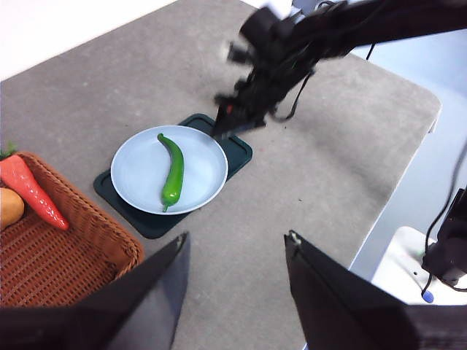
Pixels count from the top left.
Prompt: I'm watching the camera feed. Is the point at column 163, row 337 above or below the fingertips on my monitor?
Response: below

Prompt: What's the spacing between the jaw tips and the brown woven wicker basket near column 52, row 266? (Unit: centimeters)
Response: 44.2 cm

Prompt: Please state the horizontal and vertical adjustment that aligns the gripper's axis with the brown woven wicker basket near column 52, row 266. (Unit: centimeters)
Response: left: 26.4 cm and down: 21.5 cm

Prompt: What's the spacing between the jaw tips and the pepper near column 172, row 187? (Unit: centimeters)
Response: 44.4 cm

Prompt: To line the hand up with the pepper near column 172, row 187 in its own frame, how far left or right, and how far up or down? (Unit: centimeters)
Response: left: 11.3 cm and down: 14.5 cm

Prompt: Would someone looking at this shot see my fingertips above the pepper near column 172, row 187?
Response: no

